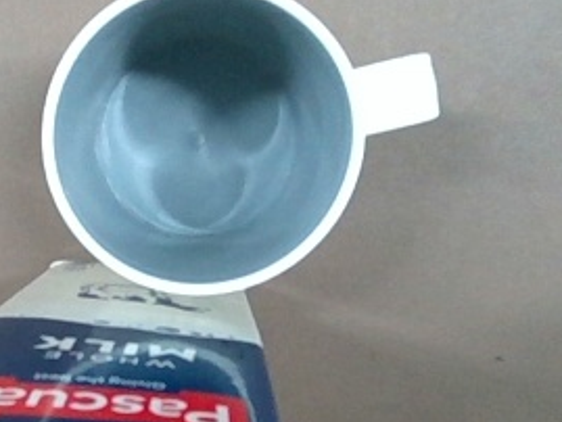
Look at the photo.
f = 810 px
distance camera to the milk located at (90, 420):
136 mm
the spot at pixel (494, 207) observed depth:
317 mm
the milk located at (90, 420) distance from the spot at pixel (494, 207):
215 mm
